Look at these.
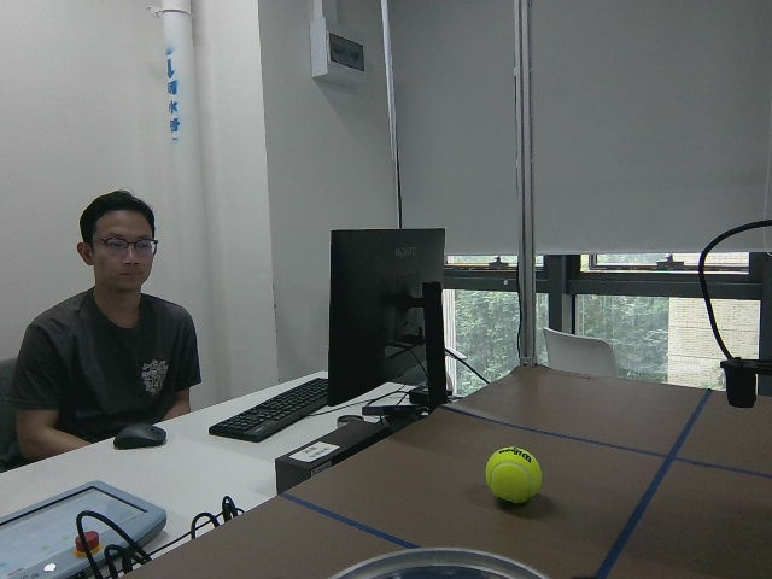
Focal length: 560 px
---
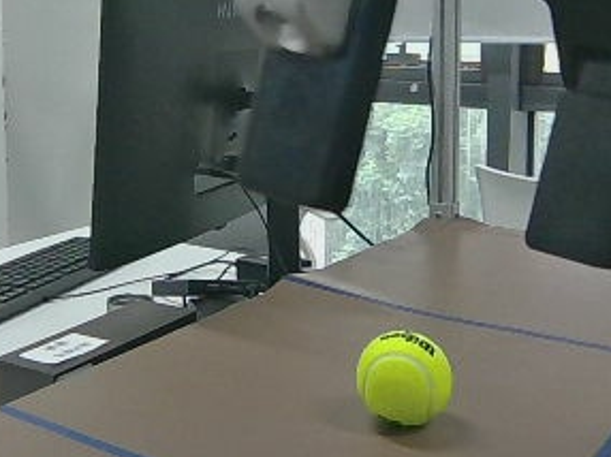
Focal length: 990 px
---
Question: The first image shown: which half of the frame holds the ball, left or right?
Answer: Right

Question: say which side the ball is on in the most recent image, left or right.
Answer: Right

